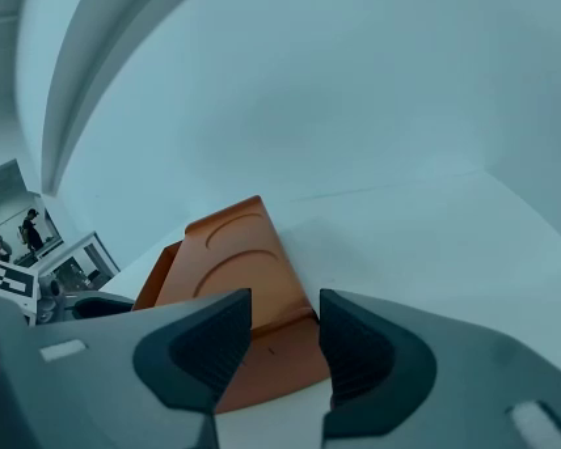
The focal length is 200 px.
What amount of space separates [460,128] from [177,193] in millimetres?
774

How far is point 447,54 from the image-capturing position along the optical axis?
0.190 metres

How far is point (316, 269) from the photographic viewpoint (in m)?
0.265

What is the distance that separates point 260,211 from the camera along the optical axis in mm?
241

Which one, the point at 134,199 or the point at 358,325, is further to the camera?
the point at 134,199

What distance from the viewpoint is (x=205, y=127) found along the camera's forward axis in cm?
44.1

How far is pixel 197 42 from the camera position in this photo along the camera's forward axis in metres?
0.316

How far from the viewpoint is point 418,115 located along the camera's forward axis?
0.896ft

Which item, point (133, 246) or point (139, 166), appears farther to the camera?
point (133, 246)

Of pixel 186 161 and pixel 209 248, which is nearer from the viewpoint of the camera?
pixel 209 248

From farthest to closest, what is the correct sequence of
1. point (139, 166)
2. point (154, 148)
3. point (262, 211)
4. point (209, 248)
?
point (139, 166), point (154, 148), point (262, 211), point (209, 248)

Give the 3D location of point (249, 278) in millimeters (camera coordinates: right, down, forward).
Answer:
(-23, 40, 145)

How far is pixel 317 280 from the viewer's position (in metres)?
0.247

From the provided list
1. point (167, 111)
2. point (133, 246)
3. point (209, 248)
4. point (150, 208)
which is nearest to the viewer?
point (209, 248)

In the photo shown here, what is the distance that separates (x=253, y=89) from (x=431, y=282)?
438 millimetres

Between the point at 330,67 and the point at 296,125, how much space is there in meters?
0.129

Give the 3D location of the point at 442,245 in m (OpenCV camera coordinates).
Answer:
(0.198, 0.032, 0.203)

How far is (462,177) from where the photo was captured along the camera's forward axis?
0.282 meters

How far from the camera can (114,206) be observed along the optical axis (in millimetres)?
916

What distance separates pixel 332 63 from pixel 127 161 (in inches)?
31.08

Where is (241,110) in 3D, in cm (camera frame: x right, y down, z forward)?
(-8.7, -24.7, 38.5)

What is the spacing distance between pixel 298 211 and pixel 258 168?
144mm

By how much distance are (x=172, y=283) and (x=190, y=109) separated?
0.442m
